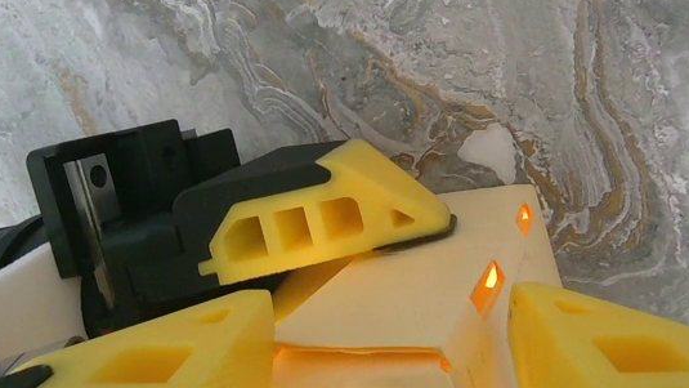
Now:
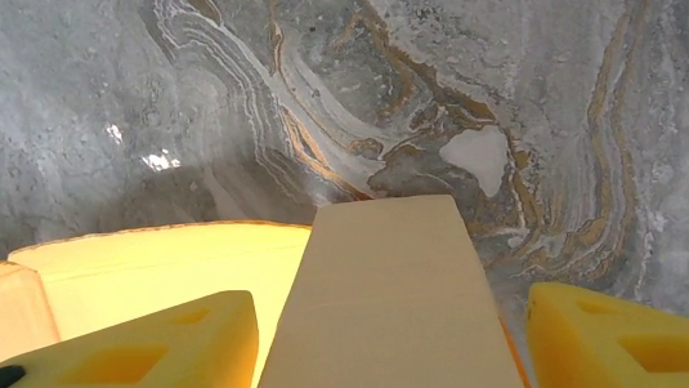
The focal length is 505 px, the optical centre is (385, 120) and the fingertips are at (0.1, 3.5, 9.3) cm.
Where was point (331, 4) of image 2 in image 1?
[352, 56]
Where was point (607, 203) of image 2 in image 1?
[619, 173]
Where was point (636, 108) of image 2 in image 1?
[620, 80]
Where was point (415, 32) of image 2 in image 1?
[415, 62]
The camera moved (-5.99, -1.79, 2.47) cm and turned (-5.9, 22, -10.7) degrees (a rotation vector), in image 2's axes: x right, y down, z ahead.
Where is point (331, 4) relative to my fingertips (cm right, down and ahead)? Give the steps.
In image 1: (352, 56)
Lens distortion: small
Corrected for the turn = (352, 56) rotated by (5.9, -22, 10.7) degrees = (160, -33)
Disparity in x = 160 - 331 = -171 px
Pixels from centre = 160 - 385 = -225 px
Depth = (focal length · move right - pixels from centre · move ahead) / disparity = (505 · (-5.99) - (-225) · 2.47) / (-171) = (-3024.95 - (-555.75)) / (-171) = -2469.2 / (-171) = 14.4 cm
Right of the camera = (x - centre x) · depth / focal length = (331 - 385) · 14.4 / 505 = -1.5 cm
Down from the camera = (y - centre y) · depth / focal length = (4 - 120) · 14.4 / 505 = -3.3 cm
Offset = (right, down, depth) - fingertips = (-1.5, -3.3, 14.4) - (0.1, 3.5, 9.3) = (-1.6, -6.8, 5.1) cm
Between the fingers? no
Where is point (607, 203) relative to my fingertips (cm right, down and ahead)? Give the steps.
In image 1: (619, 173)
Lens distortion: small
Corrected for the turn = (619, 173) rotated by (5.9, -22, 10.7) degrees = (403, 139)
Disparity in x = 403 - 607 = -204 px
Pixels from centre = 403 - 385 = 18 px
Depth = (focal length · move right - pixels from centre · move ahead) / disparity = (505 · (-5.99) - 18 · 2.47) / (-204) = (-3024.95 - 44.46) / (-204) = -3069.41 / (-204) = 15.0 cm
Right of the camera = (x - centre x) · depth / focal length = (607 - 385) · 15.0 / 505 = 6.6 cm
Down from the camera = (y - centre y) · depth / focal length = (203 - 120) · 15.0 / 505 = 2.5 cm
Offset = (right, down, depth) - fingertips = (6.6, 2.5, 15.0) - (0.1, 3.5, 9.3) = (6.5, -1.0, 5.7) cm
Between the fingers? no
